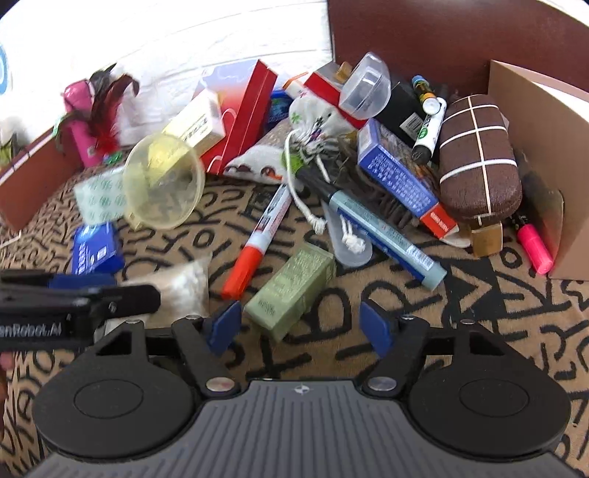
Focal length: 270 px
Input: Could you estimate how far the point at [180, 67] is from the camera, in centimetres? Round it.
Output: ~37 centimetres
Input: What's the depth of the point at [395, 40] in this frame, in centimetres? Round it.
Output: ~27 centimetres
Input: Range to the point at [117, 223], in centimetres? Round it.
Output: ~26 centimetres
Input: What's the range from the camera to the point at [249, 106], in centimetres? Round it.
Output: ~27 centimetres
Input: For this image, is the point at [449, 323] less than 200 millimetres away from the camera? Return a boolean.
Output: true
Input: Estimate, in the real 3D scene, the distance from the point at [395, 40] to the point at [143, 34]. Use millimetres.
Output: ~421 millimetres
